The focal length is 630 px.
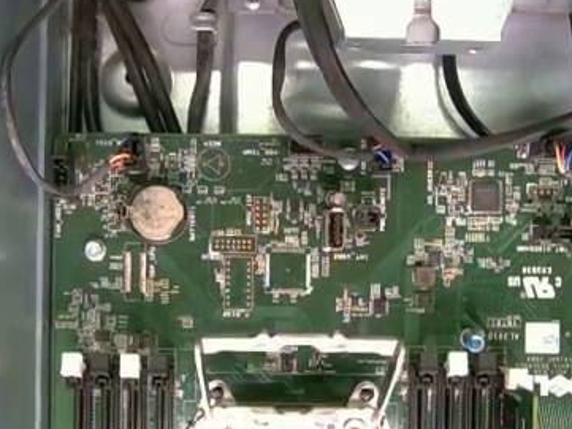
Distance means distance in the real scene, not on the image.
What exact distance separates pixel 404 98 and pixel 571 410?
136mm

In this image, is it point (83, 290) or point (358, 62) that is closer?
point (83, 290)

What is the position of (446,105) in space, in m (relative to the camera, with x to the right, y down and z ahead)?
(0.063, -0.043, 0.253)

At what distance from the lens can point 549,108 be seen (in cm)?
25.4

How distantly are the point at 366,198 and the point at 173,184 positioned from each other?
7.3 cm

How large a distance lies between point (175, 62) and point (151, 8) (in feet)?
0.078

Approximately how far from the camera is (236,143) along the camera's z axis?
237 mm

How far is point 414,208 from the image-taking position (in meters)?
0.237

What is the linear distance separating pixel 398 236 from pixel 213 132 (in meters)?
0.083

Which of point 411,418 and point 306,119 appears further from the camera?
point 306,119

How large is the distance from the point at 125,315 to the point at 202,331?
0.096 feet

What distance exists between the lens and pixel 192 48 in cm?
25.5

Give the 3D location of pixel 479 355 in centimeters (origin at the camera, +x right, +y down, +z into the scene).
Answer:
(6.7, 4.9, 21.7)

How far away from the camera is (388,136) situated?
20.4 centimetres

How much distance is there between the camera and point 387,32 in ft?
0.517

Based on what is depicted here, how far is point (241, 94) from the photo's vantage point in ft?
0.828

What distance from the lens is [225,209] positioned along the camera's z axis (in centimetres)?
23.5

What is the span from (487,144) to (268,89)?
8.6 centimetres

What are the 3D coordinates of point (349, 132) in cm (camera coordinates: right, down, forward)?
(2.5, -3.2, 24.7)

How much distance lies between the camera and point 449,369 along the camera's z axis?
218 millimetres
